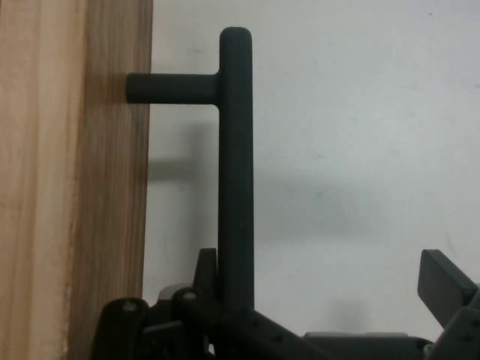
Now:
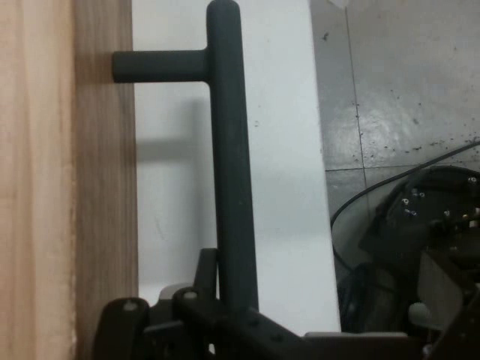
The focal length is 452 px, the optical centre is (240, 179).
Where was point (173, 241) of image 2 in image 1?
[465, 254]
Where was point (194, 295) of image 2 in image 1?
on the gripper
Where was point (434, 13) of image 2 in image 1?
out of view
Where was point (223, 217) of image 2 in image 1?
moved
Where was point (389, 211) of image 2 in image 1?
out of view
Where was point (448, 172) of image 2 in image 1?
out of view
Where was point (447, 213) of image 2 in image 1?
out of view
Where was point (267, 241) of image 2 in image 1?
out of view
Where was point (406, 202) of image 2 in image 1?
out of view
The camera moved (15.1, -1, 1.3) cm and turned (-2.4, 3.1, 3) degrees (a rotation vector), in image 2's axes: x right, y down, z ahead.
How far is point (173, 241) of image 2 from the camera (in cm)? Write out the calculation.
Same point in image 1: (465, 254)
Lens distortion: small
Without the rotation = (465, 254) rotated by (2.4, -3.1, -3) degrees = (437, 222)
Parallax in x = 437 - 173 = 264 px
Pixels from centre = 437 - 240 = 197 px
Depth = (focal length * move right - pixels from centre * move ahead) / parallax = (452 * 15.1 - 197 * 1.3) / 264 = (6825.2 - 256.1) / 264 = 6569.1 / 264 = 24.9 cm
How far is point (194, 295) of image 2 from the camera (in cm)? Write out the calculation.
Same point in image 1: it moves with the camera, so can't triangulate
Estimated depth ~ 12.8 cm
